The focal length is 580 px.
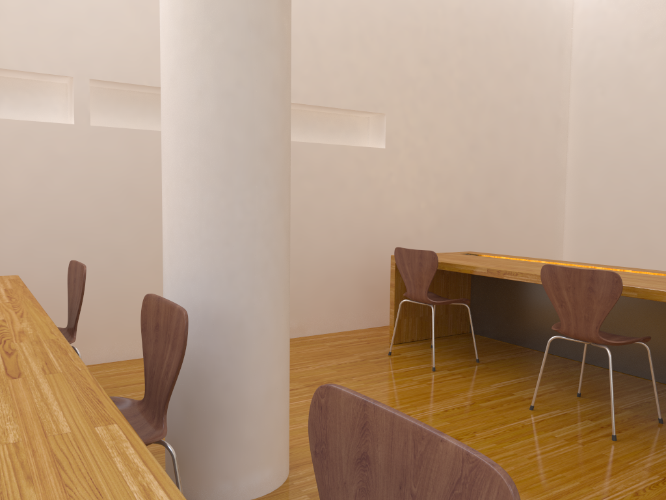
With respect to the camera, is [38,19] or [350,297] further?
[350,297]

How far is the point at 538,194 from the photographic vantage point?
5425 mm

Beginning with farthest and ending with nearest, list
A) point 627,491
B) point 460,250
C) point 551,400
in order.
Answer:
point 460,250 → point 551,400 → point 627,491

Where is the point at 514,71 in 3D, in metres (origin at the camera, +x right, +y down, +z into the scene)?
(1.62, -1.58, 5.13)

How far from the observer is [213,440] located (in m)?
1.81

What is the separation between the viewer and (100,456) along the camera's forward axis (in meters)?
0.79

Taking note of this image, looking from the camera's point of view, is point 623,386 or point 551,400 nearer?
point 551,400

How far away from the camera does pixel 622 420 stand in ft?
8.46

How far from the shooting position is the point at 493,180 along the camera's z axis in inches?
200

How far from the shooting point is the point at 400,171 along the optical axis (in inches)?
178

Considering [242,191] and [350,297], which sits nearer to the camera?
[242,191]

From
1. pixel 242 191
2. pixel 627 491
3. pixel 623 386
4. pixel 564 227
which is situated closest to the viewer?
pixel 242 191

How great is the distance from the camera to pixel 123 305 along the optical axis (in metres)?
3.45

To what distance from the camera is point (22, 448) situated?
2.68ft

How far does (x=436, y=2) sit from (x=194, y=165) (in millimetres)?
3531

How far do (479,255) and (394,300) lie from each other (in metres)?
0.70

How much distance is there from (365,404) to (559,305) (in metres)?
2.05

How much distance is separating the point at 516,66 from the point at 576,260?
1.93 metres

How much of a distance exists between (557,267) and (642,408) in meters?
0.85

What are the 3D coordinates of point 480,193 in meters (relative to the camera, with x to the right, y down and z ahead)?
(1.29, -0.49, 5.01)

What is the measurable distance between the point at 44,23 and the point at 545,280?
2912 mm

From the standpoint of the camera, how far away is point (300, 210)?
4054 mm

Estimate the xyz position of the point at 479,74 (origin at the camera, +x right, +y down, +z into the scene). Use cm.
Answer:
(124, -149, 490)
